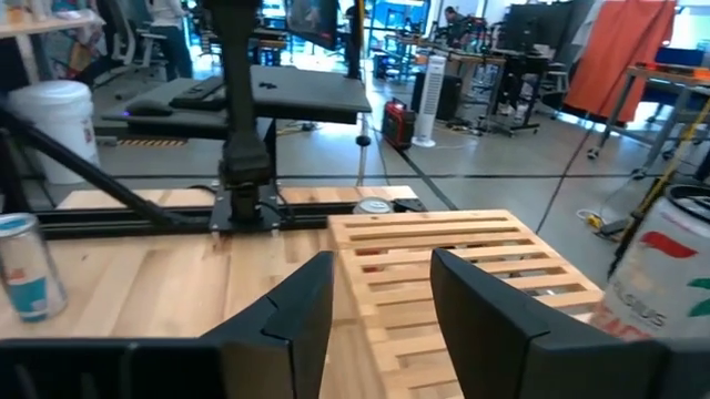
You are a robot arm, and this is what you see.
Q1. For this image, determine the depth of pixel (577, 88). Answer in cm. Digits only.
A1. 529.8

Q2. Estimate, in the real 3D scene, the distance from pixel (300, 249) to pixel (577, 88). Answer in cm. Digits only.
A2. 606.1

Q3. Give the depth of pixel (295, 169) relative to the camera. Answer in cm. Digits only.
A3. 305.8

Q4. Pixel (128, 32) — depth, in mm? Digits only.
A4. 4247

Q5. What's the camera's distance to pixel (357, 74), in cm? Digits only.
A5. 143.5

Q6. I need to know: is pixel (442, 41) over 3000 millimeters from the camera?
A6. Yes.

